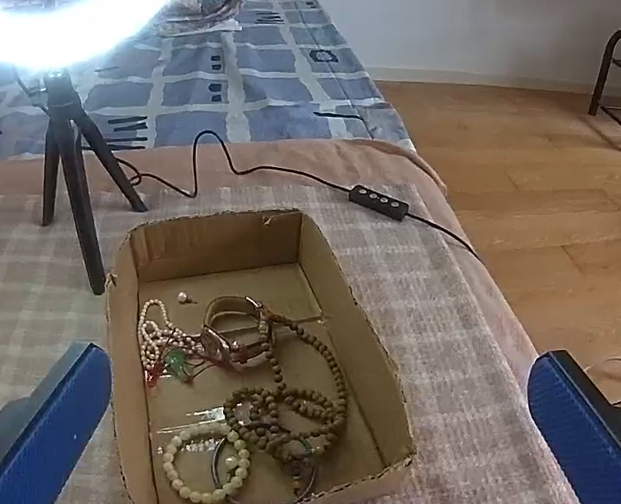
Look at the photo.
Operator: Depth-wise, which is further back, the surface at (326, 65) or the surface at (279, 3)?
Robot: the surface at (279, 3)
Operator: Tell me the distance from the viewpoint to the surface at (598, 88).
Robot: around 1649 mm
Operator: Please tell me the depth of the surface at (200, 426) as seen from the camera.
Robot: around 332 mm
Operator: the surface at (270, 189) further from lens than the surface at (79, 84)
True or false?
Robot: false
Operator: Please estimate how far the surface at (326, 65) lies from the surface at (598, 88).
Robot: around 1292 mm
